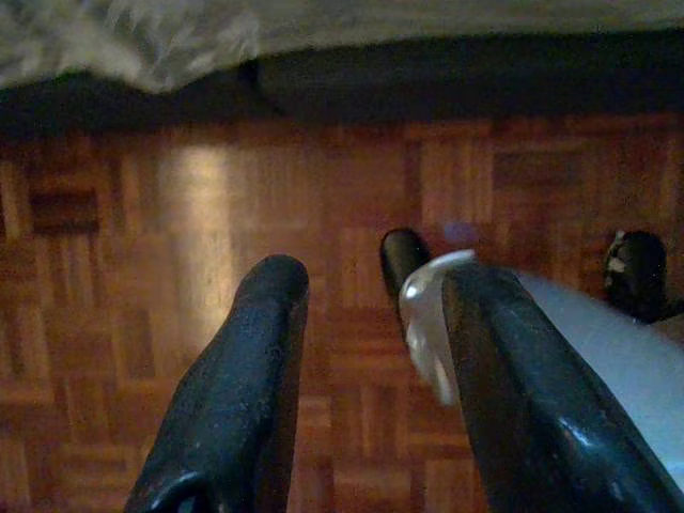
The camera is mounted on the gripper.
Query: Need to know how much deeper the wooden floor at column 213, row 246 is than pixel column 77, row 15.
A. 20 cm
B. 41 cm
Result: B. 41 cm
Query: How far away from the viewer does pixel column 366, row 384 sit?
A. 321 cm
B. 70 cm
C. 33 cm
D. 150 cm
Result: B. 70 cm
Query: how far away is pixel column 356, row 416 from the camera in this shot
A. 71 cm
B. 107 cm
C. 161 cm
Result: A. 71 cm
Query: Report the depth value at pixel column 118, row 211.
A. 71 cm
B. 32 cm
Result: A. 71 cm
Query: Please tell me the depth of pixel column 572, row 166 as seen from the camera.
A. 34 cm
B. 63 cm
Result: B. 63 cm
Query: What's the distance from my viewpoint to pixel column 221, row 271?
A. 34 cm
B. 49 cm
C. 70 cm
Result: C. 70 cm
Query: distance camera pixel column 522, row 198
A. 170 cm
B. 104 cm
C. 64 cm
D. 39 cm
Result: C. 64 cm
